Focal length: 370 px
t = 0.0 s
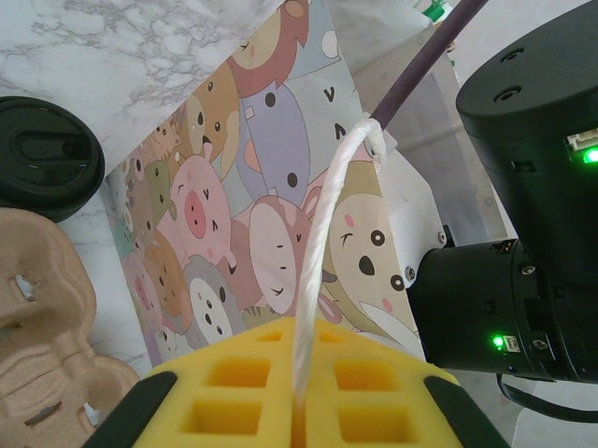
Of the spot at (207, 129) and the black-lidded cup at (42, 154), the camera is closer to the spot at (207, 129).
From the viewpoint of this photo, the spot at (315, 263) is 74 mm away.
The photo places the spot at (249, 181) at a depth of 163 mm.
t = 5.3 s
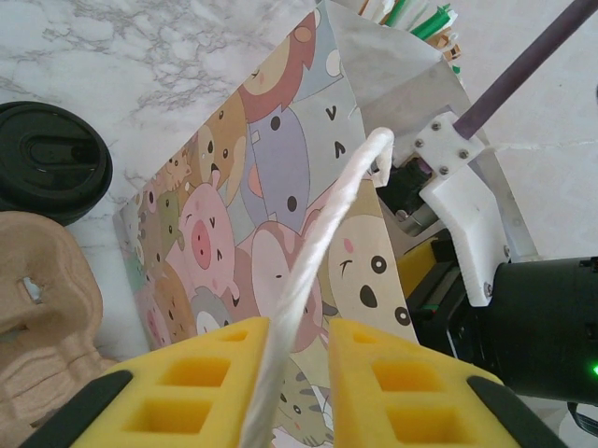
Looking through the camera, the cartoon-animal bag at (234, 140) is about 178 mm away.
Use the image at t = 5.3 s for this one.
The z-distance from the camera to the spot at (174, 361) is 69 mm.
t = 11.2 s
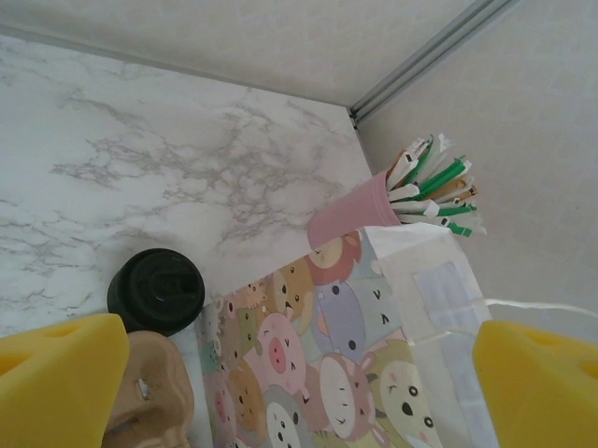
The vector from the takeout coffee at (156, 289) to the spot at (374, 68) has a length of 595 mm.
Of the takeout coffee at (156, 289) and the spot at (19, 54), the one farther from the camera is the spot at (19, 54).
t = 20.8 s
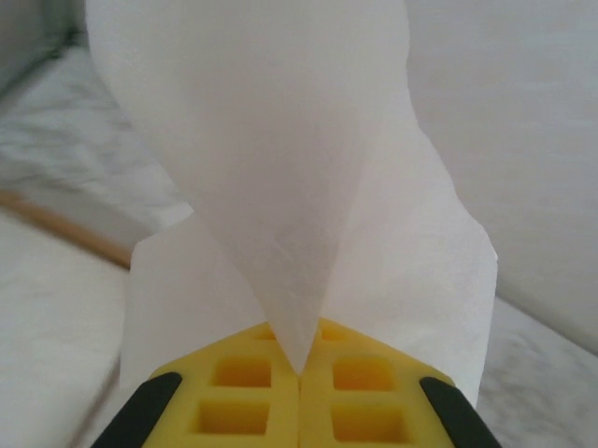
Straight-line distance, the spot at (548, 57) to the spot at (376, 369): 368 mm.
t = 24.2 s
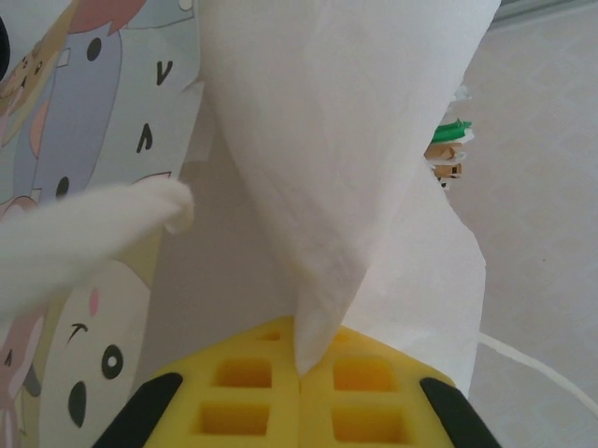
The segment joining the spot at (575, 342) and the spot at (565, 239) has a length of 122 mm.
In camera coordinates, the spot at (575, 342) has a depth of 424 mm.
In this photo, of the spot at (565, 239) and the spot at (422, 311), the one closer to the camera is the spot at (422, 311).
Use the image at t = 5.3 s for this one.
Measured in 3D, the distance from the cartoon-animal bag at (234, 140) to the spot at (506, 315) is 141 mm.
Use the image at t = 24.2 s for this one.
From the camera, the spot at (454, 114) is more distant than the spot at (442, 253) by 439 mm.
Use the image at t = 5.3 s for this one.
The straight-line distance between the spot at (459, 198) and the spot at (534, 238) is 503 mm.
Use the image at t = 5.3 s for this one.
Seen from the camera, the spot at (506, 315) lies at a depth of 143 mm.
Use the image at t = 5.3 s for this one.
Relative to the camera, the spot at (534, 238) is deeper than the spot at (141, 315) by 247 mm.
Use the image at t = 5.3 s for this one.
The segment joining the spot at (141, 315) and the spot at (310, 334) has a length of 214 mm.
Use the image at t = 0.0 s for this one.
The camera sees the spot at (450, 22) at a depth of 115 mm.
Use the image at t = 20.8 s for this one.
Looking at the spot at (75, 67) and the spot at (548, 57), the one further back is the spot at (75, 67).
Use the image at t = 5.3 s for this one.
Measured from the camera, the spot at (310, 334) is 147 mm away.
